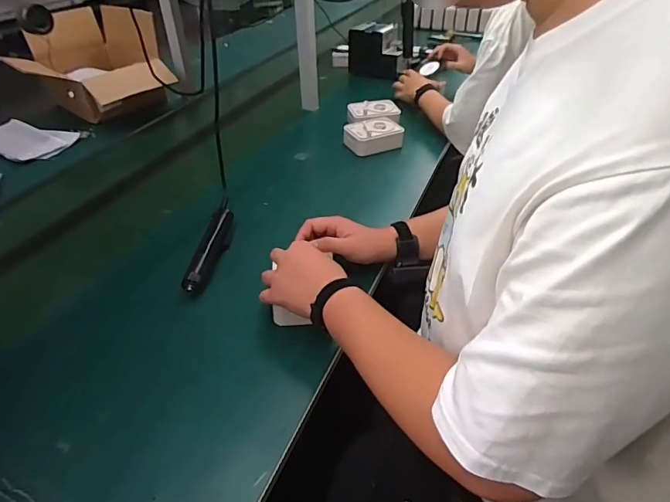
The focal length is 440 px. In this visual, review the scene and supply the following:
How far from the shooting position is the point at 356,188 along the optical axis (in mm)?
986

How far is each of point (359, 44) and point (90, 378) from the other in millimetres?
1238

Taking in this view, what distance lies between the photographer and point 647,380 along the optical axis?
27.1 centimetres

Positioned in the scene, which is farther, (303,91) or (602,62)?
(303,91)

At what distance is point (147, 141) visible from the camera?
135.3 cm

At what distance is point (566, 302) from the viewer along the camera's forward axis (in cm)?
27.4

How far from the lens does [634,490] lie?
1.512ft

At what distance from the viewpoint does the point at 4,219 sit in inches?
38.11

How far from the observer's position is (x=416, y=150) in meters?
1.104

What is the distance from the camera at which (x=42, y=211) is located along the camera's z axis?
43.20 inches

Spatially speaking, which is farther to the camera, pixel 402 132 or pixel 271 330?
pixel 402 132

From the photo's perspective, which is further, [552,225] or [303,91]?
[303,91]

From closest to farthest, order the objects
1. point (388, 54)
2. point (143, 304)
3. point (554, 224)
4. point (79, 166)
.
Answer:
point (554, 224), point (143, 304), point (79, 166), point (388, 54)

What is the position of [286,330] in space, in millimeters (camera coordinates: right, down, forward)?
(-74, 119, 661)

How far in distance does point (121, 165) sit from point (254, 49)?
100.0cm

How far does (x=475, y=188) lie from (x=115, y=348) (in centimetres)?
70.6

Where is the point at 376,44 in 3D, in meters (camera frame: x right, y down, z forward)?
(0.132, -0.668, 1.446)

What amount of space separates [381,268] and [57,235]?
62.6 centimetres

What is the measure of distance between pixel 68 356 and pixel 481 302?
0.651m

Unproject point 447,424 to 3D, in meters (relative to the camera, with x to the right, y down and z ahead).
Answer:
(0.087, 0.135, 0.353)

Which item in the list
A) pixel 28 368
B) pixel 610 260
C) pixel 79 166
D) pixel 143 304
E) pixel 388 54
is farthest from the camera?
pixel 388 54

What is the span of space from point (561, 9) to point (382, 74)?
3.930 ft

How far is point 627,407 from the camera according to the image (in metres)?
0.285
